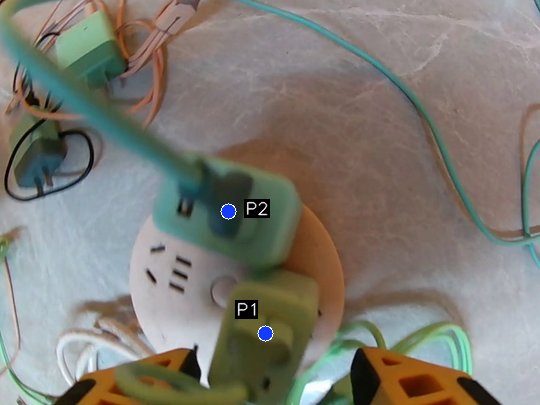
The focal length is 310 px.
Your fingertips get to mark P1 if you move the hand 0.2 inches to the left, 0.7 inches up and 0.2 inches back.
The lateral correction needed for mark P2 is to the left.
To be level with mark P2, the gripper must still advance 0.5 inches.
